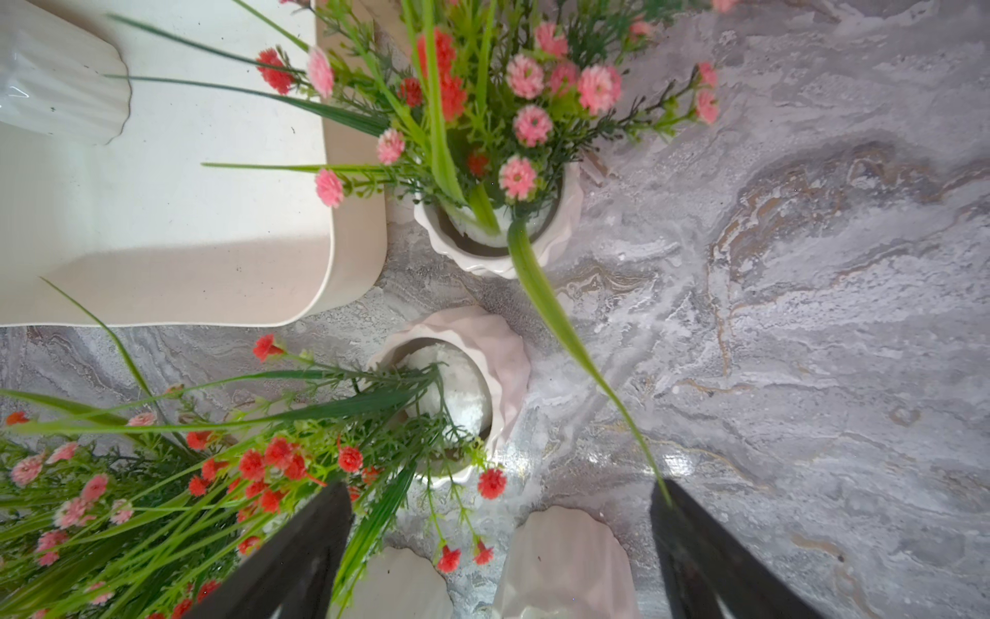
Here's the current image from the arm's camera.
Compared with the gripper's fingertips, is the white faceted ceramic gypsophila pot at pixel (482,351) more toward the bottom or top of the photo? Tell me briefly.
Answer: The white faceted ceramic gypsophila pot at pixel (482,351) is nearer the top of the photo than the gripper's fingertips.
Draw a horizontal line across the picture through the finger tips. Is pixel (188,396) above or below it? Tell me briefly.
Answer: Pixel (188,396) appears above the finger tips in the picture.
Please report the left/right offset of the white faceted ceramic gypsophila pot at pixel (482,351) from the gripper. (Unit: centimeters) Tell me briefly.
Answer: From here, 0.8 centimeters to the left.
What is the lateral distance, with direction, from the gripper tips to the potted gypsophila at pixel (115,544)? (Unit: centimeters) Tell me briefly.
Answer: Best guess: 17.7 centimeters to the left.
